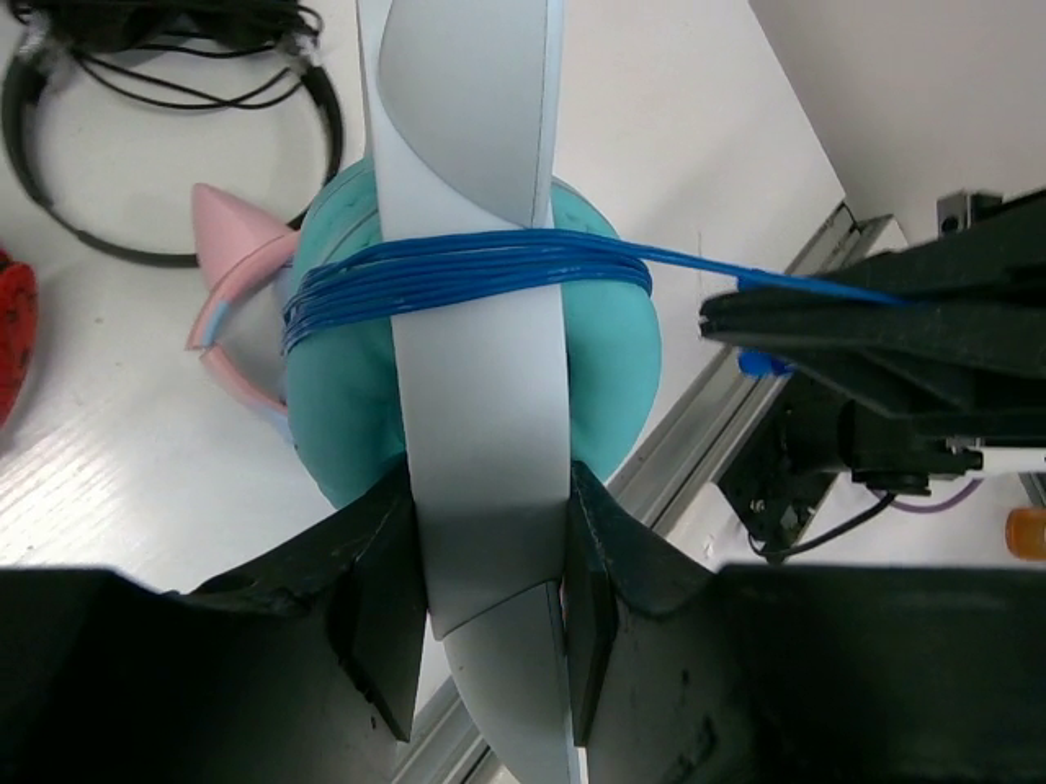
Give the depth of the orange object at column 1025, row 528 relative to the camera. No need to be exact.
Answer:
~0.76 m.
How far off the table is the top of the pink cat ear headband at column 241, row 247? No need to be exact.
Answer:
~0.06 m.
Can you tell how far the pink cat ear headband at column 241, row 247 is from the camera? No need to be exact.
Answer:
~0.30 m.
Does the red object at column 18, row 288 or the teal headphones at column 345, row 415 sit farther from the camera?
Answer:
The red object.
